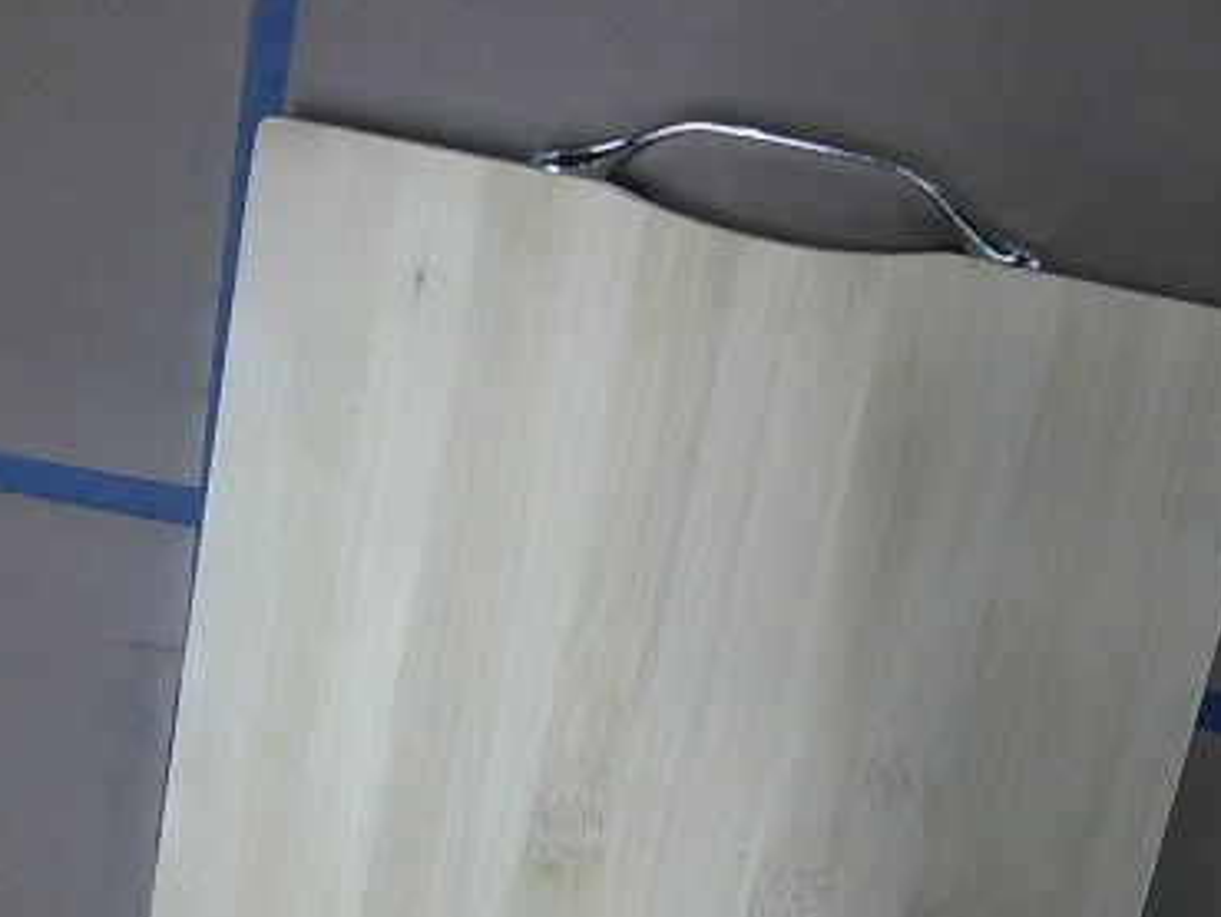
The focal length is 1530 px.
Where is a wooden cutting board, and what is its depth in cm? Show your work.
Pixel: (706, 617)
Edges: (185, 683), (1147, 881)
Apparent size = √((1147 - 185)² + (881 - 683)²) = 982 px
Physical size ≈ 23.9 cm
Depth = focal length × physical size / apparent size = 1530 × 23.9 / 982 = 37.2 cm
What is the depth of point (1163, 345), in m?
0.345
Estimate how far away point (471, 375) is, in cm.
35.8
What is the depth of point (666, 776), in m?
0.372
